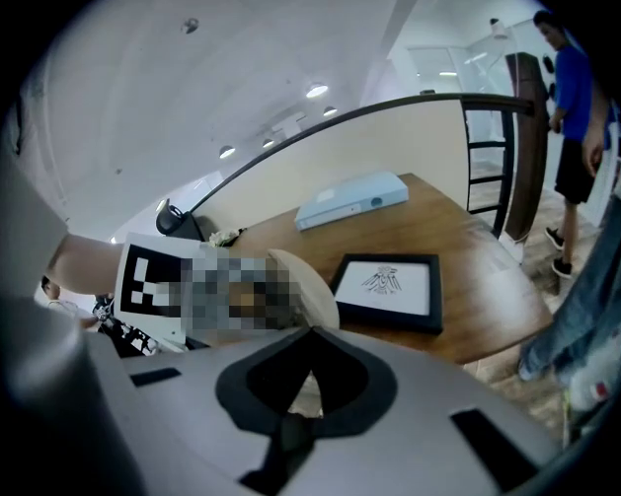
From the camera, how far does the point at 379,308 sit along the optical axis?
0.554ft

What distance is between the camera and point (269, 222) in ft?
2.33

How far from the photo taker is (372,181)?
1.418ft

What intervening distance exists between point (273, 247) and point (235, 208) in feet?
1.57

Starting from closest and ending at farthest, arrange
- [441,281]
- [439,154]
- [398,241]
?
[441,281], [398,241], [439,154]

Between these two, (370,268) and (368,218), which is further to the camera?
(368,218)

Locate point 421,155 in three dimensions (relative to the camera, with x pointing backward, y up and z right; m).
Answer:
(-0.433, 0.355, 0.416)

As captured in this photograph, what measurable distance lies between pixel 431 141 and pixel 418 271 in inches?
22.27

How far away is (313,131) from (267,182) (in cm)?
30.0

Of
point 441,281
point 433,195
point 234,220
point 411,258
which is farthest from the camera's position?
point 234,220

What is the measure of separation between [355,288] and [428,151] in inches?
23.94

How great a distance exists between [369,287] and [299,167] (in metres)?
0.56

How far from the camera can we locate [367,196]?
36.9 centimetres

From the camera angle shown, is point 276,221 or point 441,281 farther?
point 276,221

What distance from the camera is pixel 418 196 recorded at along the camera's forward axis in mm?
337

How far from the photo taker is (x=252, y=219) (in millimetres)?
787

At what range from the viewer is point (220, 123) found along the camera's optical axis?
3.17m

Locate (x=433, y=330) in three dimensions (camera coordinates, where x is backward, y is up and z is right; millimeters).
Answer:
(-119, -89, 132)

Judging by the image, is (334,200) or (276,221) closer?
(334,200)

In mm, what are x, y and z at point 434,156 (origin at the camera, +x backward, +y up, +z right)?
(-417, 356, 474)

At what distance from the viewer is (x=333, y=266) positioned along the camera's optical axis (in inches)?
11.13

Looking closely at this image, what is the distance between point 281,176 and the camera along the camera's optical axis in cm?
61.4

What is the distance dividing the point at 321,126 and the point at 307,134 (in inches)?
2.38
